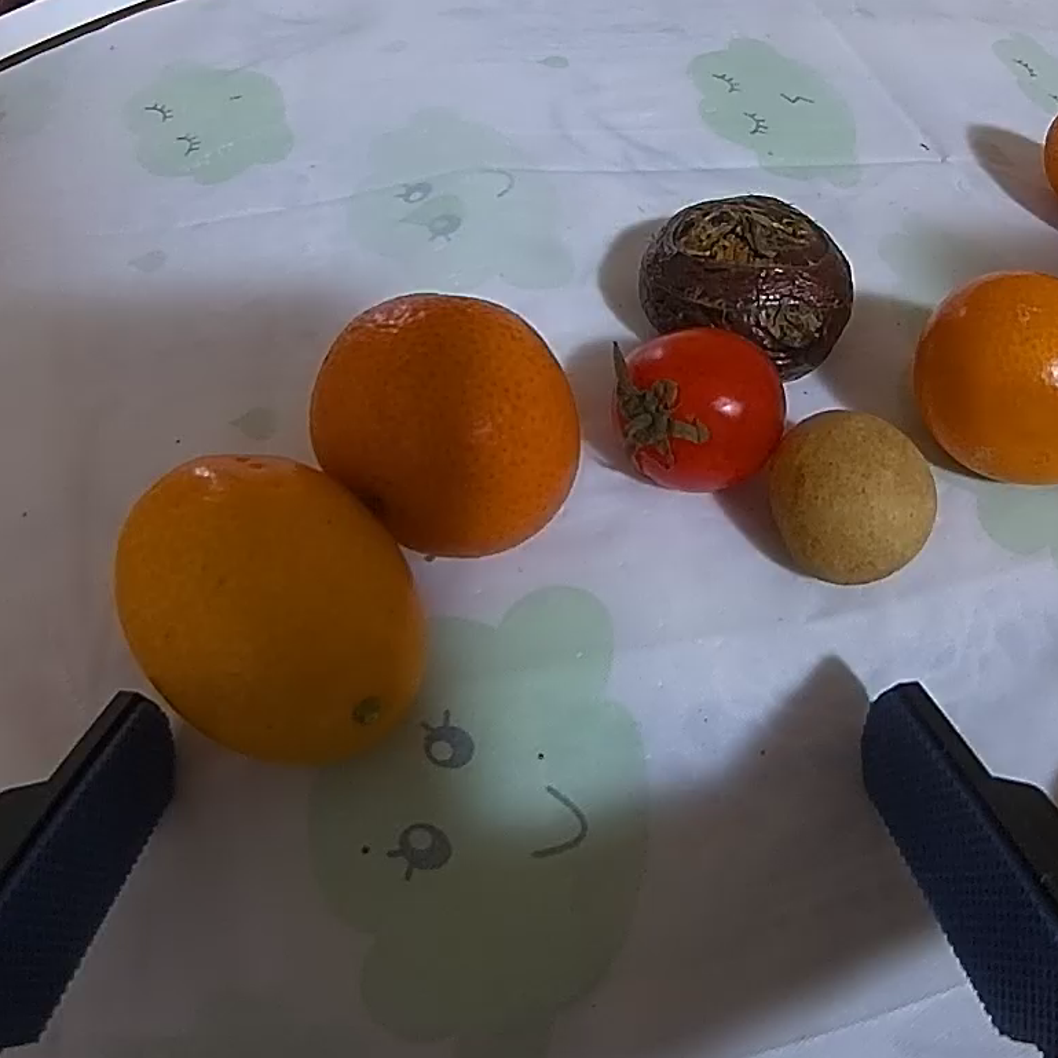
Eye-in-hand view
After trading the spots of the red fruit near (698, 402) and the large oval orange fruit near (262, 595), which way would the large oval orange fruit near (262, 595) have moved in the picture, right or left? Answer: right
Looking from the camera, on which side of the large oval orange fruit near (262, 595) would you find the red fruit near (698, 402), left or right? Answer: right
